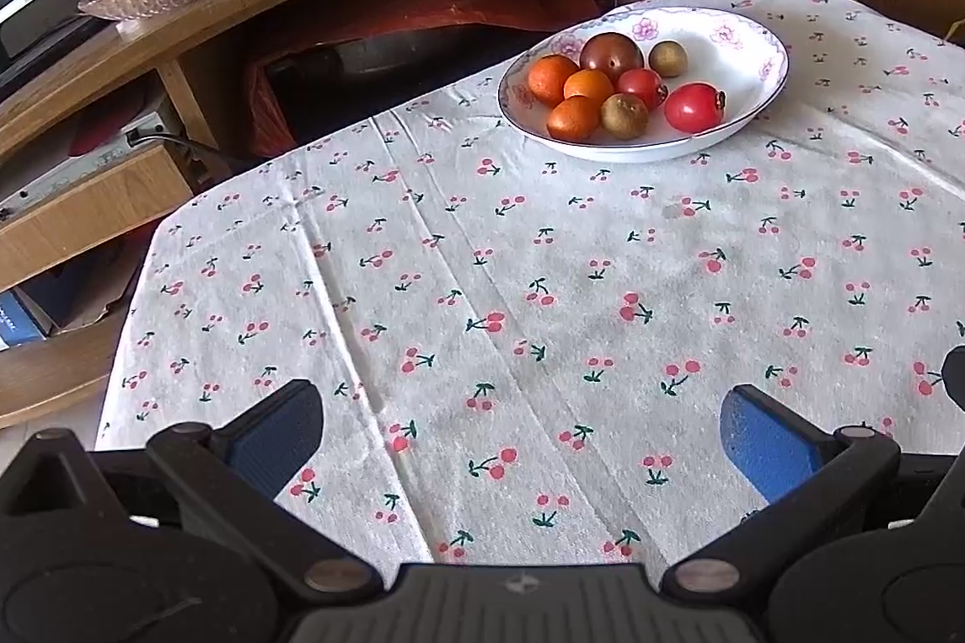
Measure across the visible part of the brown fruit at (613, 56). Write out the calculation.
True size ≈ 3.5 cm
Edge pixels: (586, 43), (636, 67)
Apparent size = sqrt((636 - 586)^2 + (67 - 43)^2) = 55 px
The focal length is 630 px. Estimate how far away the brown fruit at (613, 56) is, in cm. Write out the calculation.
Distance = focal length * true size / apparent size = 630 * 3.5 / 55 = 40.1 cm
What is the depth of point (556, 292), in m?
0.285
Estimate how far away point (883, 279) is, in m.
0.240
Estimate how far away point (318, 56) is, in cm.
51.7
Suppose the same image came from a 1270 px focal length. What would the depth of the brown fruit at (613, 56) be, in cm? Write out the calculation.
Distance = focal length * true size / apparent size = 1270 * 3.5 / 55 = 80.8 cm
